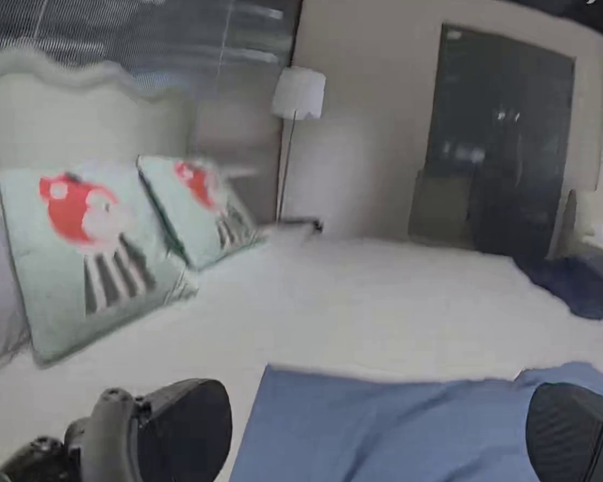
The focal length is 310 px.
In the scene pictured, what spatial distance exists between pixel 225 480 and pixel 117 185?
682 millimetres

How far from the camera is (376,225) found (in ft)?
9.205

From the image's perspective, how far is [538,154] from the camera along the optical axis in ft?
7.352

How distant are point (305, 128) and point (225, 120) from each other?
1.034 m

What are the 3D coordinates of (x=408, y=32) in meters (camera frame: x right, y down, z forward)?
(0.875, -1.969, 2.340)

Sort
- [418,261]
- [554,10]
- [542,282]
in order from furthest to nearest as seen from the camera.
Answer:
[554,10], [418,261], [542,282]

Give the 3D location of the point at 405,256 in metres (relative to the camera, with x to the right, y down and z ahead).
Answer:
(0.390, 0.058, 1.113)

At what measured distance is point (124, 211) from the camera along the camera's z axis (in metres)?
0.660

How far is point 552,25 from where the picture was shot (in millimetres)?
1847

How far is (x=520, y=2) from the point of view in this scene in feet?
6.170

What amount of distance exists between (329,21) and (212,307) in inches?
115.55

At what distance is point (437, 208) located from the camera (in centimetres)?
178.5

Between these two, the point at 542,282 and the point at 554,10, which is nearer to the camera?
the point at 542,282

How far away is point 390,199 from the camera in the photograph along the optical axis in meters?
2.725

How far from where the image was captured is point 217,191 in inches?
42.35

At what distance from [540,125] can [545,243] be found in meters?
1.210

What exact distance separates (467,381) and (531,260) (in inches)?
35.55

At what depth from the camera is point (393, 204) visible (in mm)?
2728

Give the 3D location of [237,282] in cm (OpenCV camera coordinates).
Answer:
(-17.6, 11.1, 82.8)

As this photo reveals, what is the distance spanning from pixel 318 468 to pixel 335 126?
9.041 feet

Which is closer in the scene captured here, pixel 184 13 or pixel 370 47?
pixel 184 13

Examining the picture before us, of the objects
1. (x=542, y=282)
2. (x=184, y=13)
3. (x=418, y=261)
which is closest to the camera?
(x=542, y=282)

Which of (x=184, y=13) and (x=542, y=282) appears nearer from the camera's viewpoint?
(x=542, y=282)
